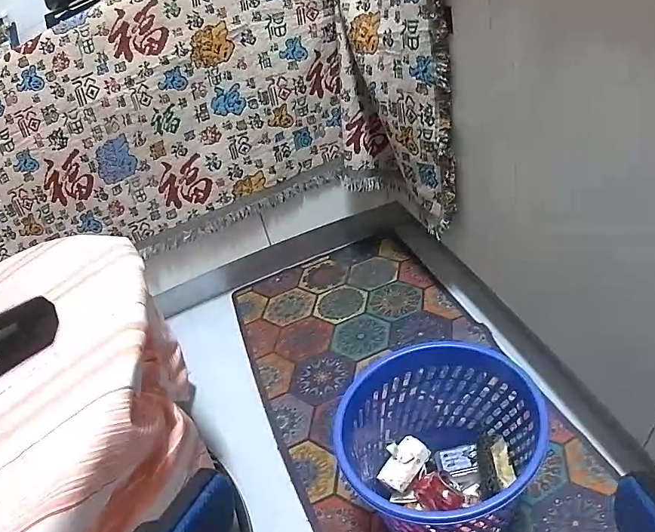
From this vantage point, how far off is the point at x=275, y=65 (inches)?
About 37.3in.
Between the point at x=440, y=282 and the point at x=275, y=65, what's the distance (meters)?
About 0.642m.
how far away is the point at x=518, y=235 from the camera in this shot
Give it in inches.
About 28.0in.
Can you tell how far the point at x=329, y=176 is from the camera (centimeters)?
About 115.1cm.
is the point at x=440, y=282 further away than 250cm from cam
Nope.
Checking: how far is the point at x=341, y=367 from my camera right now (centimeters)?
About 95.8cm.
